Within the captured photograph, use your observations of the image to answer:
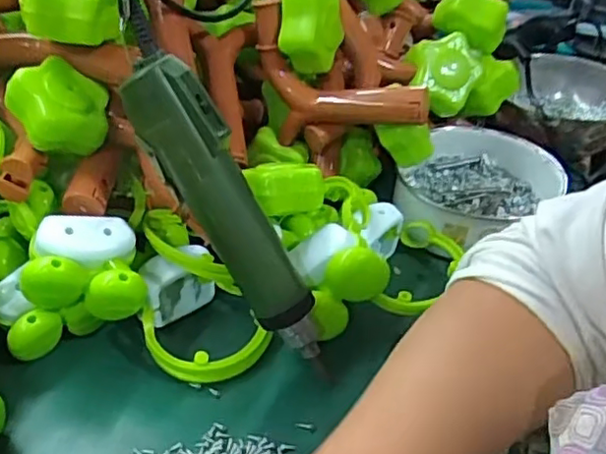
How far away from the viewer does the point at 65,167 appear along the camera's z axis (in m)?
0.476

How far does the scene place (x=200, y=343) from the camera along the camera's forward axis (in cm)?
48.6

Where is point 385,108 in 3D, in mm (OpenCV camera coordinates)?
(62, -92, 527)

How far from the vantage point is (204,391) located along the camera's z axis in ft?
1.473

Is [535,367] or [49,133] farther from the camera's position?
[49,133]

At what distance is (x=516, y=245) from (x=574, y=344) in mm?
60

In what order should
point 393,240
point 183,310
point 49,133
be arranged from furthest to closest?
point 393,240 > point 183,310 > point 49,133

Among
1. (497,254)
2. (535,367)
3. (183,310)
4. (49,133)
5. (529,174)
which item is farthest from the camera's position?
(529,174)

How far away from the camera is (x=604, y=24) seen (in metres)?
0.718

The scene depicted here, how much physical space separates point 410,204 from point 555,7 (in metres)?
0.428

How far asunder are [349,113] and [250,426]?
0.266 m

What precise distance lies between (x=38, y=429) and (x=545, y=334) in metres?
0.324

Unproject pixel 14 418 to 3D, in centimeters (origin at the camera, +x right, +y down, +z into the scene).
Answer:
(-20.3, 13.4, 41.4)

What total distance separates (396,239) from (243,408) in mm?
213

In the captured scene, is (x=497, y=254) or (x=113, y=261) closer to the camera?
(x=497, y=254)

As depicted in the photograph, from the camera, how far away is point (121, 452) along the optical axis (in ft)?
1.320

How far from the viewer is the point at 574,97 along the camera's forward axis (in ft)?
2.347

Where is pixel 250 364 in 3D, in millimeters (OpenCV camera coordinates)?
(-39, 101, 459)

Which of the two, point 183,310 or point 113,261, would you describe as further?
point 183,310

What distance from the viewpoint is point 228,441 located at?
41.5cm

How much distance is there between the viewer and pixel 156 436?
16.37 inches

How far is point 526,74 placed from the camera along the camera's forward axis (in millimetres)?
702

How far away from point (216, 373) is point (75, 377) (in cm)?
10.7
